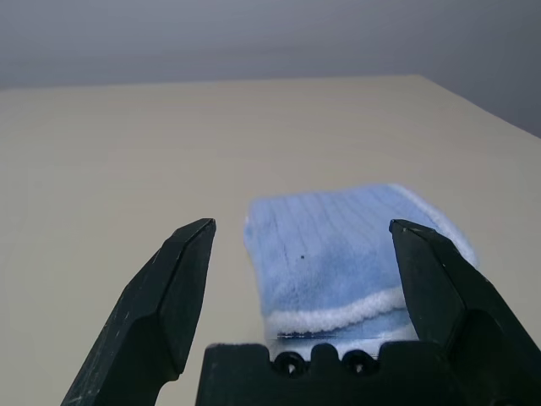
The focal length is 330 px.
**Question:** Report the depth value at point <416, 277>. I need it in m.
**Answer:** Looking through the camera, point <416, 277> is about 0.104 m away.

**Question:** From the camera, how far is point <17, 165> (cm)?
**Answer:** Point <17, 165> sits 46.3 cm from the camera.

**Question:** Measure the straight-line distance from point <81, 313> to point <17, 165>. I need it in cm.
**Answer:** As the crow flies, point <81, 313> to point <17, 165> is 35.8 cm.

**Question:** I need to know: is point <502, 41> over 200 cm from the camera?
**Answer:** No

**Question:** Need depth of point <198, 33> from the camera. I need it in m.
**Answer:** Relative to the camera, point <198, 33> sits at a depth of 0.891 m.

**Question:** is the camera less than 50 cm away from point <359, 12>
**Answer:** No

